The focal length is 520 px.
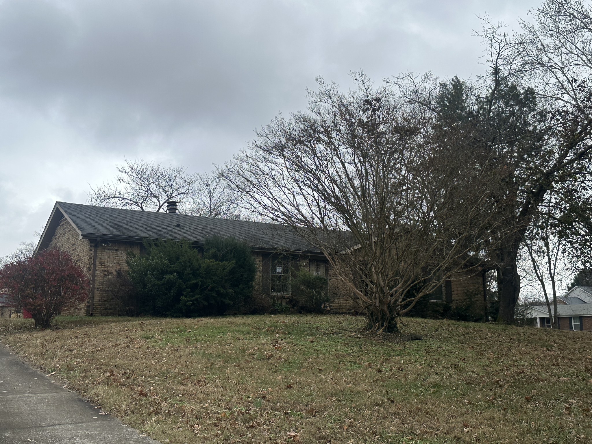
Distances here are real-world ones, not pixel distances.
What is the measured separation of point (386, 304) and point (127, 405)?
737cm

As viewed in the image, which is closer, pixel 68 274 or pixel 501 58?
pixel 68 274

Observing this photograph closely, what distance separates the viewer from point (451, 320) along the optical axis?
21.8m

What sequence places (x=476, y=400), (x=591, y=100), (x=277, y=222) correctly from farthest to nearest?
(x=591, y=100)
(x=277, y=222)
(x=476, y=400)

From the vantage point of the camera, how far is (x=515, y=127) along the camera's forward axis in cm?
1866

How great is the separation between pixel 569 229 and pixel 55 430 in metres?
16.5

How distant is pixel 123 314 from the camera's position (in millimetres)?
18609

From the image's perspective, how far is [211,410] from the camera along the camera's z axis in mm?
6832

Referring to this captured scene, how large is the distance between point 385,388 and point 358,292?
486 cm

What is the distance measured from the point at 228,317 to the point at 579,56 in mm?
14286

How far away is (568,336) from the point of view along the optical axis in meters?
17.0

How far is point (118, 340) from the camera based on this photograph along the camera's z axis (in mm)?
11898

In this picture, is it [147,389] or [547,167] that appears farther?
[547,167]

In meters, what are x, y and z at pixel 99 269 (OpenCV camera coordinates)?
(-7.09, 1.73, 18.95)

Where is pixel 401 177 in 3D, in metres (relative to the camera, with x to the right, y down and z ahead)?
(2.45, -1.04, 12.20)

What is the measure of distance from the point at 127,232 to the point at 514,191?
13642mm

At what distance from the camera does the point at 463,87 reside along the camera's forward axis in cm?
2075

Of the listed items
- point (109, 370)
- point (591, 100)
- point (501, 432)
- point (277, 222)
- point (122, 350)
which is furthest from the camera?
point (591, 100)

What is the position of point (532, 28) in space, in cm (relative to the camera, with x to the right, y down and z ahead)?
(814, -664, 1800)

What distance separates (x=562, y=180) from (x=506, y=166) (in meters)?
3.28

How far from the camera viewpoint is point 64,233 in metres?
21.8

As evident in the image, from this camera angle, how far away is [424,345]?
40.2ft
